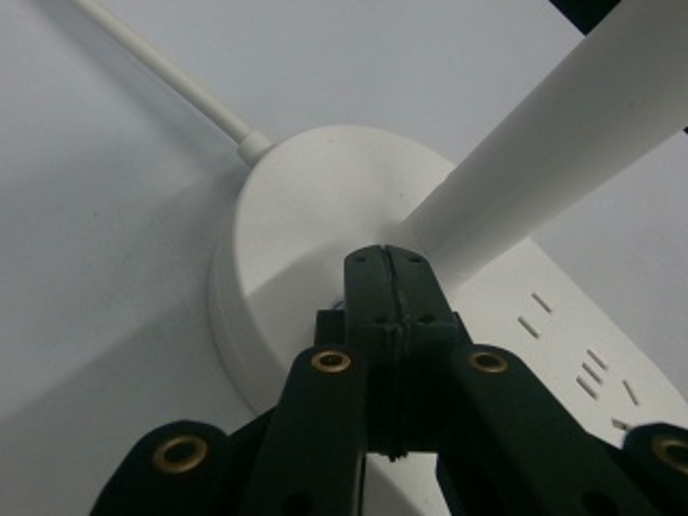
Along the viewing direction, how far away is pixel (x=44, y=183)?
12.3 centimeters.
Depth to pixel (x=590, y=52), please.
7.5 centimeters.
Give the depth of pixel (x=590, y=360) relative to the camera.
14.2 centimeters.
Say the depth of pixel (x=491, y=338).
12.6 centimeters.
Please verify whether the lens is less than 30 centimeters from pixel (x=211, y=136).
Yes.
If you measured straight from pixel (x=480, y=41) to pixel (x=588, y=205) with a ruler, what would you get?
12.2 centimeters.
